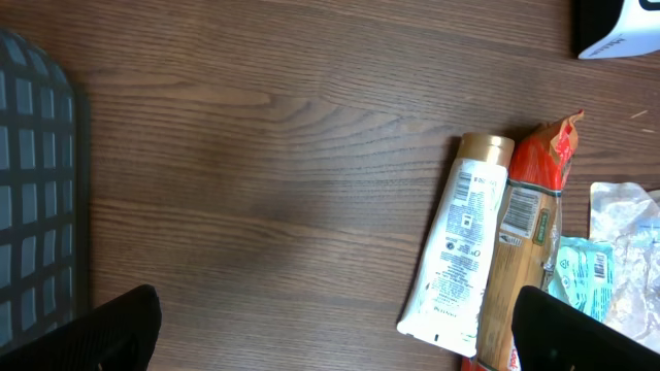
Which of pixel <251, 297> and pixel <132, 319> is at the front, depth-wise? pixel <132, 319>
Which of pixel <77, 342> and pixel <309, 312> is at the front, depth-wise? pixel <77, 342>
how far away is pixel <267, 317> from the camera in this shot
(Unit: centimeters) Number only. 34.1
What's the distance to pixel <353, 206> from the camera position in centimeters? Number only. 34.1
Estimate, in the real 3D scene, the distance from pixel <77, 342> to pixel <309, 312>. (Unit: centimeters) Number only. 29.7
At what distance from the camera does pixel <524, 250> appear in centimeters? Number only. 30.2
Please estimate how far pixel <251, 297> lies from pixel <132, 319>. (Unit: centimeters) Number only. 26.9
